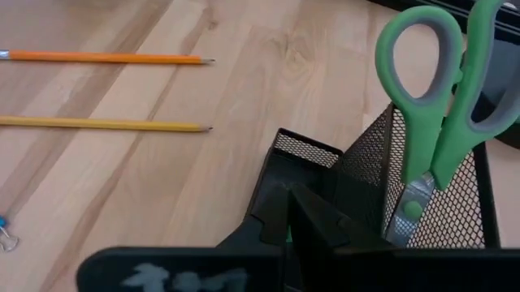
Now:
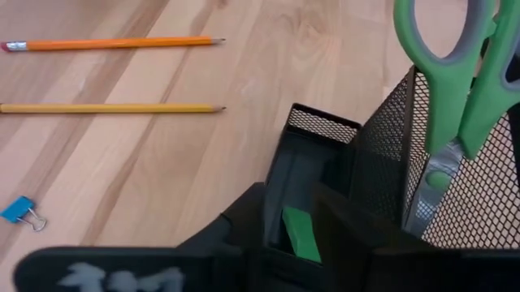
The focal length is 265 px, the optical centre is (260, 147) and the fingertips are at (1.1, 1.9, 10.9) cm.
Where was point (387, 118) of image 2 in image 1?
[367, 147]
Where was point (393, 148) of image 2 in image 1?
[373, 176]
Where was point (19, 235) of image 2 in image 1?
out of view
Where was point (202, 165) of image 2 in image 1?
[187, 184]
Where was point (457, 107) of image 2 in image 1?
[429, 143]
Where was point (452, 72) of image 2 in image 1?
[425, 112]
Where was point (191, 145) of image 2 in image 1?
[177, 163]
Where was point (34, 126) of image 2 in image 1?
[11, 139]
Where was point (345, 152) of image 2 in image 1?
[328, 176]
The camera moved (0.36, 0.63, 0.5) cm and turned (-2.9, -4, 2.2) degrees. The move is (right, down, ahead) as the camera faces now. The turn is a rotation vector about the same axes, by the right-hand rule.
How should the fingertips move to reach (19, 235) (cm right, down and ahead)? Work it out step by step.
Same point in image 1: out of view, so can't triangulate
Depth ≈ 16.7 cm
Right of the camera ≈ -15.4 cm
Down from the camera ≈ 5.6 cm
From the fingertips = (right, down, depth) − fingertips = (-15.4, 5.6, 16.7) − (1.1, 1.9, 10.9) = (-16.5, 3.7, 5.8) cm
Between the fingers? no
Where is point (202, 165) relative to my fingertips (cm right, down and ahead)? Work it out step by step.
Same point in image 1: (187, 184)
Lens distortion: small
Without the rotation = (187, 184) rotated by (2.9, 4, -2.2) degrees = (208, 172)
Parallax in y = 172 − 165 = 7 px, too small to triangulate
Depth ≈ 20.1 cm
Right of the camera = (x − centre x) × depth ÷ focal length = (202 − 260) × 20.1 ÷ 265 = -4.4 cm
Down from the camera = (y − centre y) × depth ÷ focal length = (165 − 147) × 20.1 ÷ 265 = 1.4 cm
From the fingertips = (right, down, depth) − fingertips = (-4.4, 1.4, 20.1) − (1.1, 1.9, 10.9) = (-5.5, -0.5, 9.2) cm
Between the fingers? no
